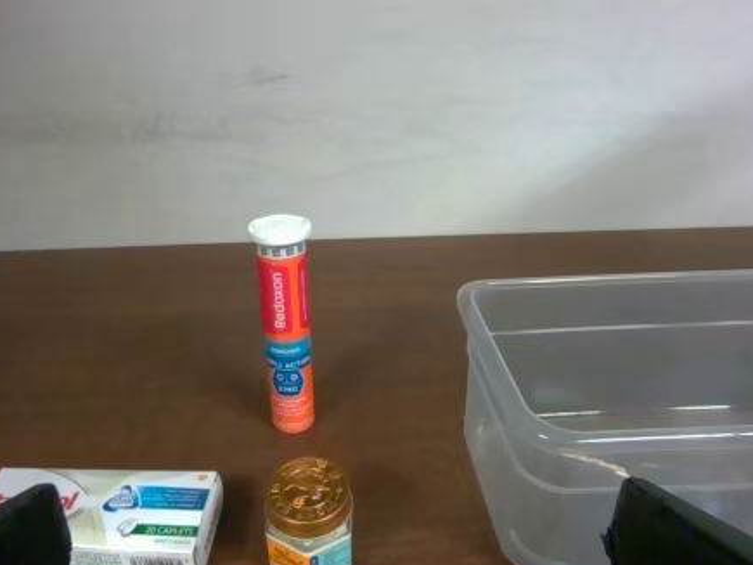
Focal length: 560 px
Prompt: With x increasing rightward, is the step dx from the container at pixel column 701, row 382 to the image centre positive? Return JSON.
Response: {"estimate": "no"}

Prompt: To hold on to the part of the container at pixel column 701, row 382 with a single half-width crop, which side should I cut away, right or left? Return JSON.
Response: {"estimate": "left"}

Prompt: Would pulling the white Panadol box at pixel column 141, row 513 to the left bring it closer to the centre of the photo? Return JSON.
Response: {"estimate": "no"}

